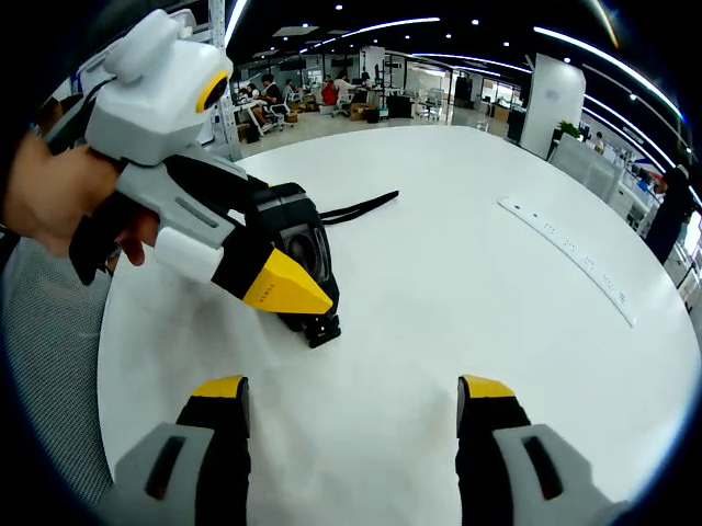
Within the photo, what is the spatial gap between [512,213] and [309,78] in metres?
6.529

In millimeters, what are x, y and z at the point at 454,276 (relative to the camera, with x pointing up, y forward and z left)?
(-4, 194, -90)

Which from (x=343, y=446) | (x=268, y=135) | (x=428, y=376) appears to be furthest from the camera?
(x=268, y=135)

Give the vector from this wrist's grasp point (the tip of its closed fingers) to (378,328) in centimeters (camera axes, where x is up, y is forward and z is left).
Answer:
(2.2, 3.7, -1.4)

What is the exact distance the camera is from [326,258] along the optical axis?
5.49 inches

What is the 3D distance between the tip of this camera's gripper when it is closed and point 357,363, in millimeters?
20

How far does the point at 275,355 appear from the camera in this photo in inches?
5.83

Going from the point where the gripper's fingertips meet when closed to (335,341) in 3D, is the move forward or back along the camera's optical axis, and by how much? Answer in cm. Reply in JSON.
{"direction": "forward", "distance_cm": 3.1}

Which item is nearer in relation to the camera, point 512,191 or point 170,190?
point 170,190

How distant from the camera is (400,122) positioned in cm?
366.2

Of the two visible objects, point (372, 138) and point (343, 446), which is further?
point (372, 138)

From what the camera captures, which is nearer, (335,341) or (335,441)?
(335,441)

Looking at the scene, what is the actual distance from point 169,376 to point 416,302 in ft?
0.692

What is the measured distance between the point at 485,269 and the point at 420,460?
17.6cm

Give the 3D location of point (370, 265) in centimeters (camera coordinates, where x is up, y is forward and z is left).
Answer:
(0.6, 20.5, -1.4)

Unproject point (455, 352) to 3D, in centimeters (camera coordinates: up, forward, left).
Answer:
(-5.7, 14.6, -7.2)

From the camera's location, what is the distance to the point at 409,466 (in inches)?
3.79

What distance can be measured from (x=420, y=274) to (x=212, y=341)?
0.183 meters

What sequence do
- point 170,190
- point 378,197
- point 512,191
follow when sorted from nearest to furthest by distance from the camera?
point 170,190 → point 378,197 → point 512,191

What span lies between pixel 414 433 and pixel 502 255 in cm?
19.7

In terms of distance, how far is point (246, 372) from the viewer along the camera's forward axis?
0.453 ft

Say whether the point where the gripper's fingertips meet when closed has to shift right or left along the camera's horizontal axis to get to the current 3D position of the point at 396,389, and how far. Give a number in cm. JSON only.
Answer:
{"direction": "right", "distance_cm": 2.3}

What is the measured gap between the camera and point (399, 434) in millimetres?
111

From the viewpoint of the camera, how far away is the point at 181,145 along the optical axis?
10.2 centimetres

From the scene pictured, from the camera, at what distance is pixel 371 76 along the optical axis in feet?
12.340

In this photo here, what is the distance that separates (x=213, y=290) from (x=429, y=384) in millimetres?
196

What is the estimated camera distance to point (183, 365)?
0.445ft
